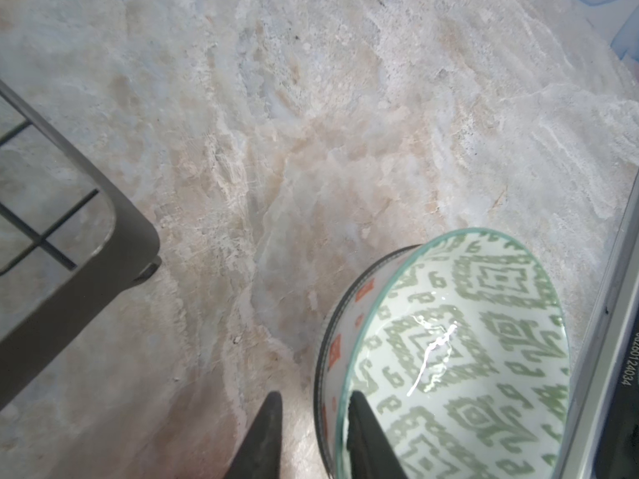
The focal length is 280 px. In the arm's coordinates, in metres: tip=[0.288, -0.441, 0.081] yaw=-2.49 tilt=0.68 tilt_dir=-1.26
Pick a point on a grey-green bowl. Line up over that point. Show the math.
Grey-green bowl: pixel (462, 336)
Going straight down, the gripper lands at: (312, 407)
Offset right in the image ≈ 0.091 m
Offset up in the image ≈ 0.015 m
Image right, in the arm's axes = (cos(yaw), sin(yaw)) = (cos(-2.49), sin(-2.49)) = (-0.795, -0.606)
Image up, in the arm's axes = (-sin(yaw), cos(yaw)) = (0.606, -0.795)
Move = offset right * image right + offset up * image up = 0.091 * (-0.795, -0.606) + 0.015 * (0.606, -0.795) = (-0.063, -0.067) m
New position = tip + move = (0.288, -0.441) + (-0.063, -0.067) = (0.225, -0.508) m
Distance to move = sqrt((-0.063)^2 + (-0.067)^2) = 0.092 m
Already lined up (within 0.02 m)? 0.092 >= 0.02, so no
